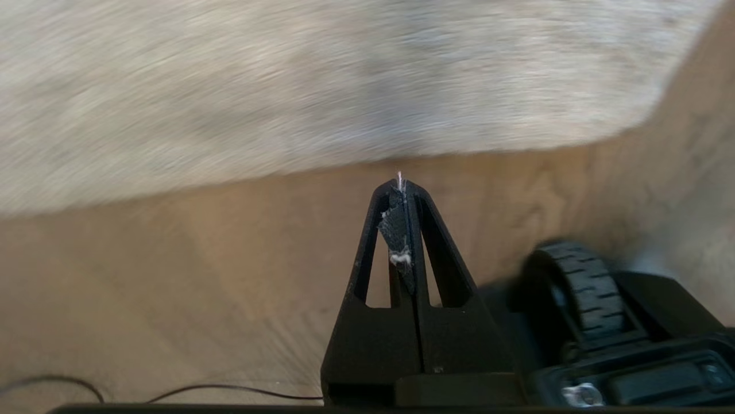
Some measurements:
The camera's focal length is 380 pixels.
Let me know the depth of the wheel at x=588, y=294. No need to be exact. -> The wheel at x=588, y=294 sits about 45 centimetres away.
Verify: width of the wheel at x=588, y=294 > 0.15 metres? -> No
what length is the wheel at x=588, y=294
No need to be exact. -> 13 centimetres or so.
